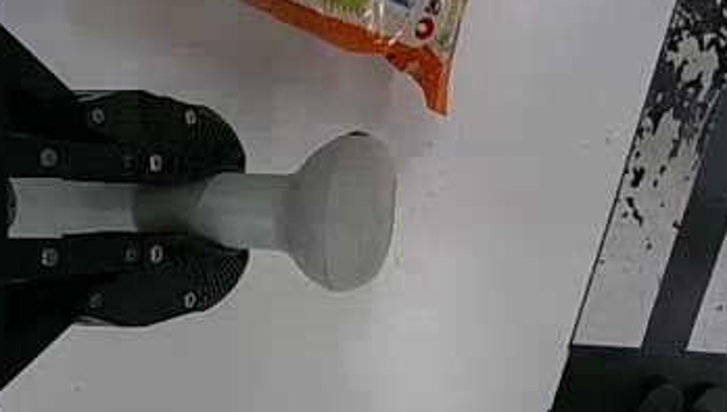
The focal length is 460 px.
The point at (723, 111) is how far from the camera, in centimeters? 163.6 centimeters.
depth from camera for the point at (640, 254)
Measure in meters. 1.609 meters.
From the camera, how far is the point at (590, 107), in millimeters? 384 millimeters.
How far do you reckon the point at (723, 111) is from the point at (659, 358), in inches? 39.7 inches.
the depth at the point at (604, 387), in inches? 66.4 inches.
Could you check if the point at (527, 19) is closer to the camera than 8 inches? No.
